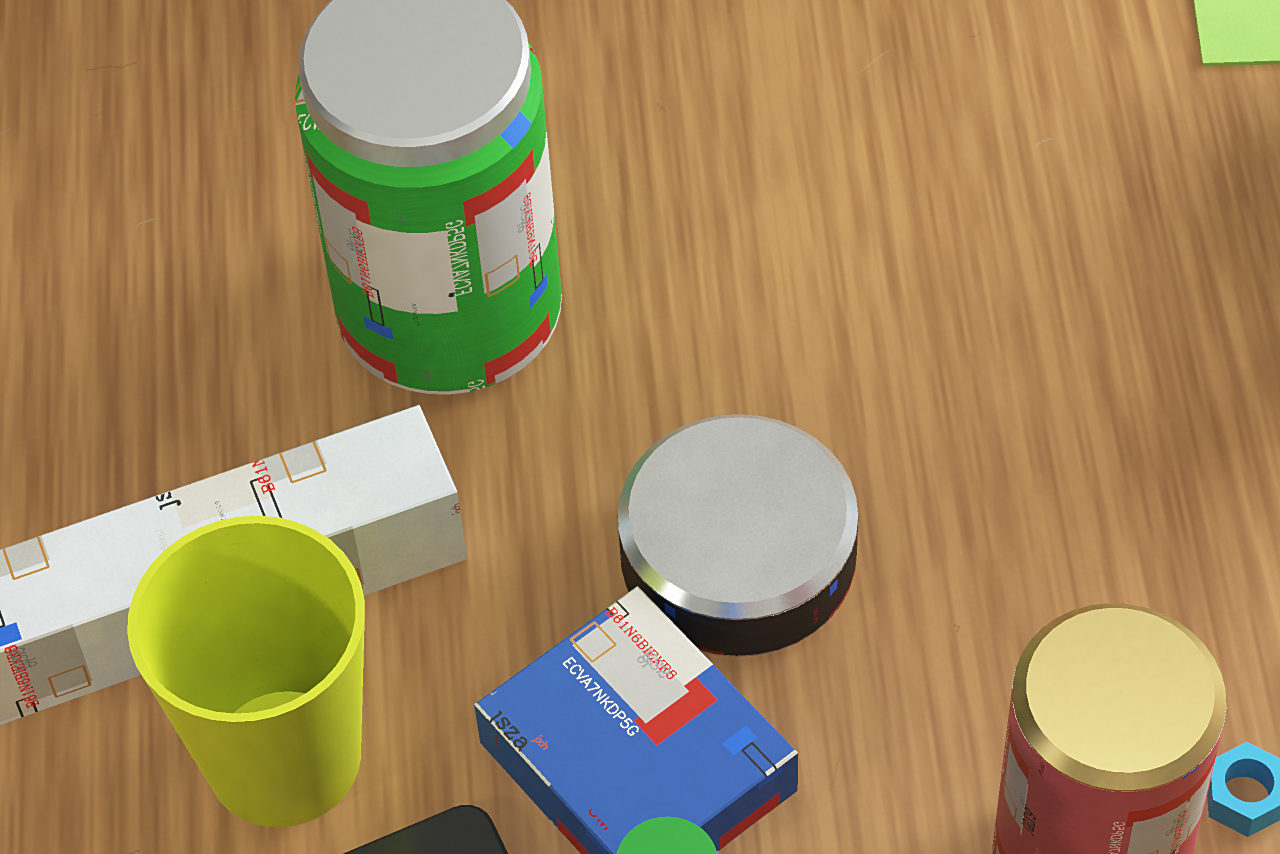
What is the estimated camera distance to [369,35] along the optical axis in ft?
3.740

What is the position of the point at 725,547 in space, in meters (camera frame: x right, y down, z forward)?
(0.030, 0.042, 1.159)

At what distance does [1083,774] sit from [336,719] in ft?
0.814

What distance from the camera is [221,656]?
1142mm

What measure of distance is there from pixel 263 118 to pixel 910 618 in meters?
0.340

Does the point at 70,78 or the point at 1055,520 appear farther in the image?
the point at 70,78

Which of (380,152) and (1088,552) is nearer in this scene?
(380,152)

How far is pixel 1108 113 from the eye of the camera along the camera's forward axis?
1.304m

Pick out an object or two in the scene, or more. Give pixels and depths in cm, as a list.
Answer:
- nut (1238,809): 112.0 cm
- can (740,533): 116.2 cm

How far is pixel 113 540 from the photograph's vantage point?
1.155 meters

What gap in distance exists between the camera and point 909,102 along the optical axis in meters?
1.310

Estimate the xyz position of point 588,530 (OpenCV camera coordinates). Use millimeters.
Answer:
(-19, 38, 1206)

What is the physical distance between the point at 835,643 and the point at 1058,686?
162 millimetres

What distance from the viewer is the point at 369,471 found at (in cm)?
116.7

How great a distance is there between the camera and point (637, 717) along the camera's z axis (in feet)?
3.705

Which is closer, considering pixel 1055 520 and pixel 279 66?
pixel 1055 520

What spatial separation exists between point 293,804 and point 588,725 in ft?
0.341

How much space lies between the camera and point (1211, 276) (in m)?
1.259
